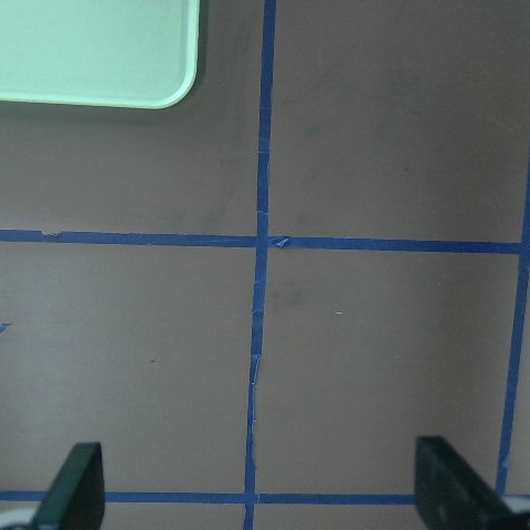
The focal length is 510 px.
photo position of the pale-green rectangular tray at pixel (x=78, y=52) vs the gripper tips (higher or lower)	Higher.
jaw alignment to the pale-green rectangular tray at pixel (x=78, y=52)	12.8 cm left / 20.5 cm up.
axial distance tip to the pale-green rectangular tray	28.0 cm.
